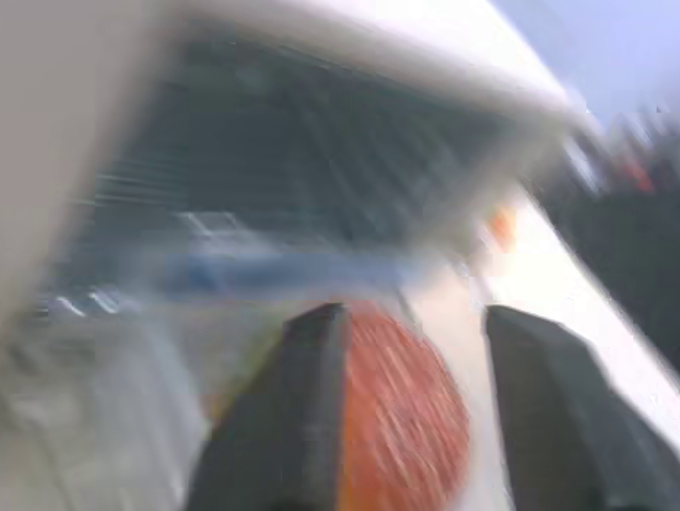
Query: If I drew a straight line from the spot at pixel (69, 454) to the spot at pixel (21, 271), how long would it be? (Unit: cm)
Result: ~7.1 centimetres
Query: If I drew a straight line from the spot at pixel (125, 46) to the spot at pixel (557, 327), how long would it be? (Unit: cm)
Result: ~11.3 centimetres
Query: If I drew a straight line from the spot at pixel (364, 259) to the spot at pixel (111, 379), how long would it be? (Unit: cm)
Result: ~14.4 centimetres
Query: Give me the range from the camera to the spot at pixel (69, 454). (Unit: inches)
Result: ~8.0 inches
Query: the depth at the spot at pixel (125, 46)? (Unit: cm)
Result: ~13.6 centimetres
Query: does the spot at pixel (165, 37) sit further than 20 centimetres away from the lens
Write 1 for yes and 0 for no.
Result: 0
